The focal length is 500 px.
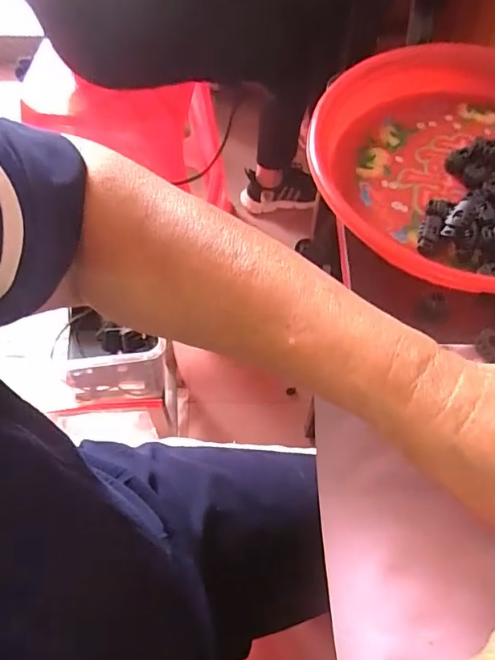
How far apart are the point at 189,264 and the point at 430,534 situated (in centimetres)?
18.5

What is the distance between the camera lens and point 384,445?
0.266 metres

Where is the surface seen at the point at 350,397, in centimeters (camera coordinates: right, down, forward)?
(5.0, 3.4, 23.6)

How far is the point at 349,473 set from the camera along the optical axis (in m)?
0.261

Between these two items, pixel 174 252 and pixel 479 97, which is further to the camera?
pixel 479 97

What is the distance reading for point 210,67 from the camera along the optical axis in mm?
961

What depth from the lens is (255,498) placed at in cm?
42.5

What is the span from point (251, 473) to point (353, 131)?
29.9 centimetres

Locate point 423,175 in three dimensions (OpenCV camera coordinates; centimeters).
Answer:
(13.2, -11.0, 39.6)

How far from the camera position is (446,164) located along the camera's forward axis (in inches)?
15.68

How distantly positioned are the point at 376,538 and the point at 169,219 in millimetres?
196

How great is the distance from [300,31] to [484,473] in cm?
88.0

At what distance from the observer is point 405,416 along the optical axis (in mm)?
224

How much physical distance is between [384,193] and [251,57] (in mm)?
664

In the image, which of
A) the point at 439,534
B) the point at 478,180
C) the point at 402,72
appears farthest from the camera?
the point at 402,72

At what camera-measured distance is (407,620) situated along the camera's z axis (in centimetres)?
21.8

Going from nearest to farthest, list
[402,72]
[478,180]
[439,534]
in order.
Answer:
1. [439,534]
2. [478,180]
3. [402,72]

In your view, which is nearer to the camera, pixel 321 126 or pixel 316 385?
pixel 316 385

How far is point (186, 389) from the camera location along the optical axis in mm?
1108

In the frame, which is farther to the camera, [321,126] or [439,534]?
[321,126]

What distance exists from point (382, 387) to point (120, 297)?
0.156m

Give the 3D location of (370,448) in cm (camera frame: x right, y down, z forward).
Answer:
(6.8, 6.6, 26.6)

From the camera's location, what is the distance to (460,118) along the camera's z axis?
1.422 ft
